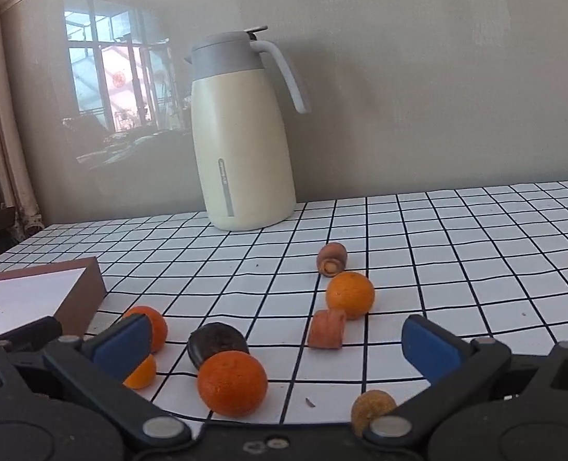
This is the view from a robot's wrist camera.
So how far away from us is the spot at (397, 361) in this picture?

around 24.7 cm

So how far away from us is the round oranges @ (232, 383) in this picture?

around 20.9 cm

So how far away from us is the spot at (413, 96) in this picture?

around 55.2 cm

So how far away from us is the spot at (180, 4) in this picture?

around 57.1 cm

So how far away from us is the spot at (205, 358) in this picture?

around 24.6 cm

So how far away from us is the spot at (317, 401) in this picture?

around 22.5 cm

